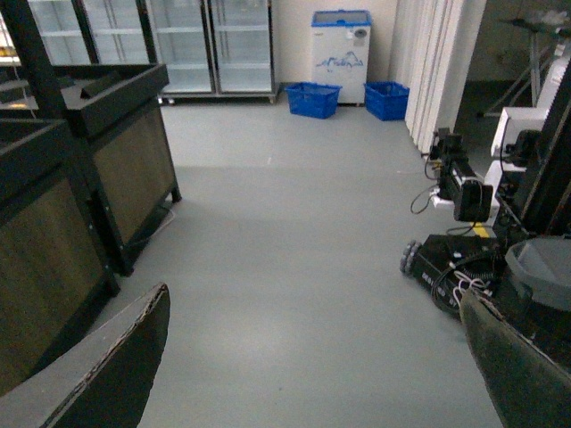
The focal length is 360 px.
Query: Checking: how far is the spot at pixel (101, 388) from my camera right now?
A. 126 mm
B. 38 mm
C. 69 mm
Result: C
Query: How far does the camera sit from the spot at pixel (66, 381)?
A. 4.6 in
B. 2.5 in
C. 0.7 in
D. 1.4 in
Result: B
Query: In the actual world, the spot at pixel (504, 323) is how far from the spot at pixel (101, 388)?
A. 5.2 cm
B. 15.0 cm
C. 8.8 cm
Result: C
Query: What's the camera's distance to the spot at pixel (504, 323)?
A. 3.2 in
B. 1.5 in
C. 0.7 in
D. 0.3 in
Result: A
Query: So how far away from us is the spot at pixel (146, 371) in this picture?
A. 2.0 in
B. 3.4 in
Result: B
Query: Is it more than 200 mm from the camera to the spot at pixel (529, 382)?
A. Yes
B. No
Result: B
